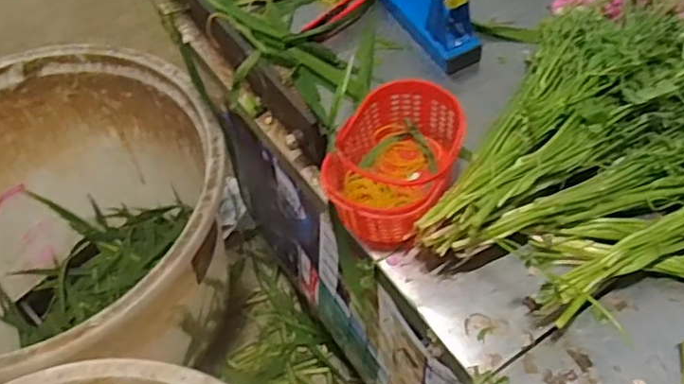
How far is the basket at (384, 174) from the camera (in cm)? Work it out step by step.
Endpoints: (447, 90), (346, 229)
Real size ~ 21.0 cm
Size in the image = sqrt((447 - 346)**2 + (229 - 90)**2) = 172 px
Focal length ~ 610 px
Depth = focal length * real size / size in the image = 610 * 21.0 / 172 = 74.5 cm
